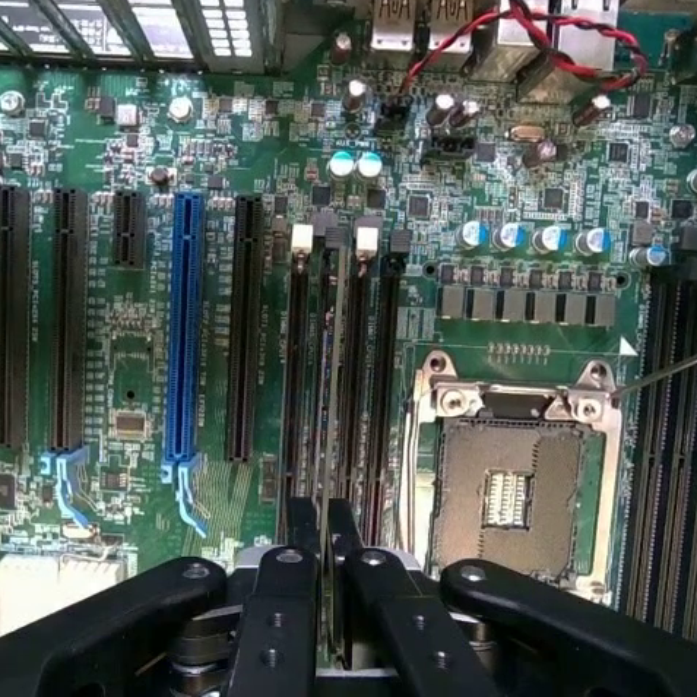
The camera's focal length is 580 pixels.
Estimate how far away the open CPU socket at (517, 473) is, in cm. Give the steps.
Real span: about 7.6 cm
Edge pixels: (404, 464), (615, 481)
Span in pixels = sqrt((615 - 404)^2 + (481 - 464)^2) = 212 px
Distance from the camera = focal length * real span / span in pixels = 580 * 7.6 / 212 = 20.8 cm
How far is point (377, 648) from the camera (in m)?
0.09
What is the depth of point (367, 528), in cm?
20.3
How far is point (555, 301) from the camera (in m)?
0.19
